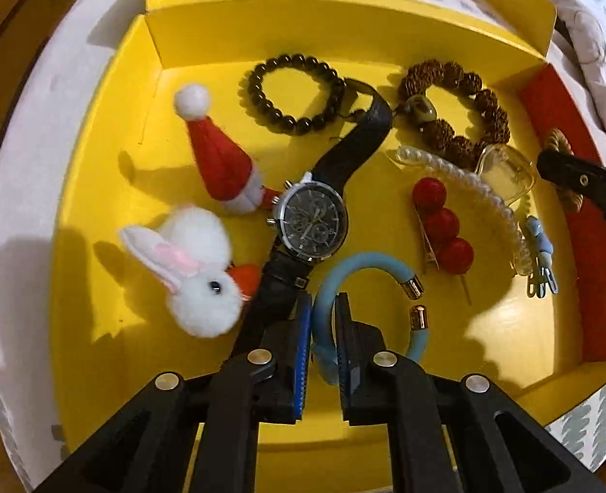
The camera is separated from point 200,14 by 0.144 m.
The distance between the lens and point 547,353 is 0.149 m.
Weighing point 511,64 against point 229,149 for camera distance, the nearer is point 229,149.
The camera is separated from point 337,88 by 0.176 m.
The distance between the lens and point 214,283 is 0.111 m.
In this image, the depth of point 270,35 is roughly 0.168 m.
